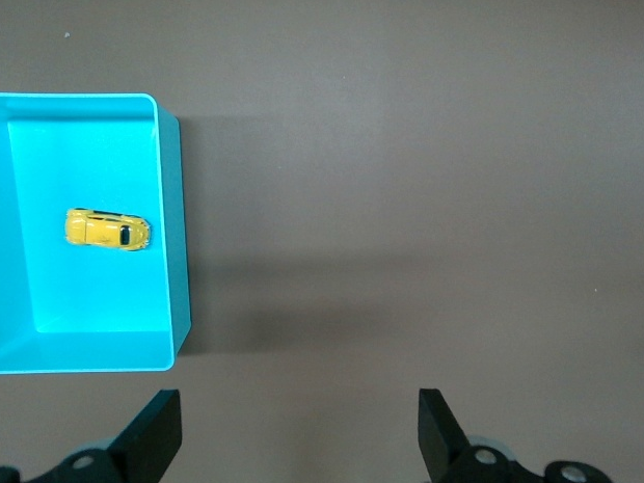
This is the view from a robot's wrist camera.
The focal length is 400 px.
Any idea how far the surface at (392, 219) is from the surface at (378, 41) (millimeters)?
About 231 mm, straight-line.
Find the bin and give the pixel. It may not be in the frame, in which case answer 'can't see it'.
(169, 240)
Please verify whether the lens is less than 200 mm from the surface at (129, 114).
no
